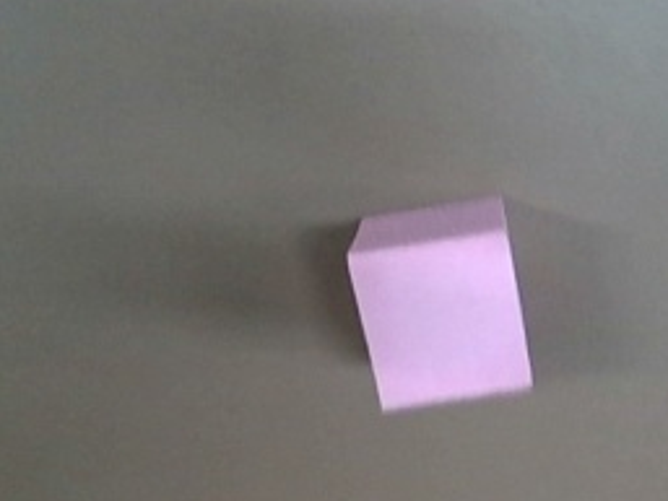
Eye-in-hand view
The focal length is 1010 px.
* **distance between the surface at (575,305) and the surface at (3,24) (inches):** 10.2
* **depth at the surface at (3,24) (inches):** 16.8
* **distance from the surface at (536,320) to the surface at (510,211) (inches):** 1.9
